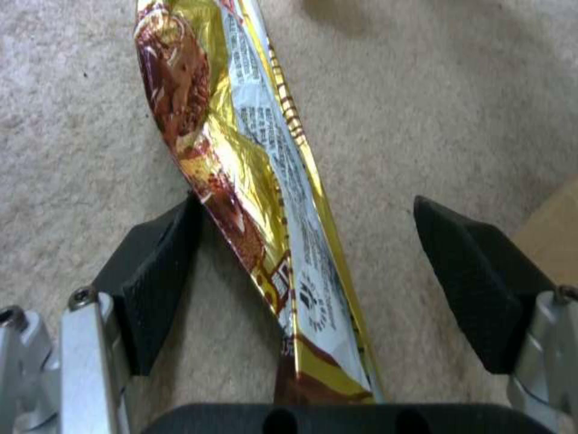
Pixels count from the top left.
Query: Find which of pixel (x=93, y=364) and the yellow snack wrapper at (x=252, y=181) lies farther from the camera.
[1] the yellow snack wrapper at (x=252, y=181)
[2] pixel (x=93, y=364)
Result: [1] the yellow snack wrapper at (x=252, y=181)
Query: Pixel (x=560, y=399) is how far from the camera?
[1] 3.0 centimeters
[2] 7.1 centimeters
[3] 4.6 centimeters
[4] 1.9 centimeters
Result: [2] 7.1 centimeters
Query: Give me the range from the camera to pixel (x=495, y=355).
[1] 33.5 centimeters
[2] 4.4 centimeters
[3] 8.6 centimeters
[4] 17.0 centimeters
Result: [3] 8.6 centimeters
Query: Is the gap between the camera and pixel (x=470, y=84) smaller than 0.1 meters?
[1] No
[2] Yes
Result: [1] No
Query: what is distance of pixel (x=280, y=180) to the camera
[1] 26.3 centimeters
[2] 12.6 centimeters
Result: [2] 12.6 centimeters
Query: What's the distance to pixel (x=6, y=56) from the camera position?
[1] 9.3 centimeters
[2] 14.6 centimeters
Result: [2] 14.6 centimeters
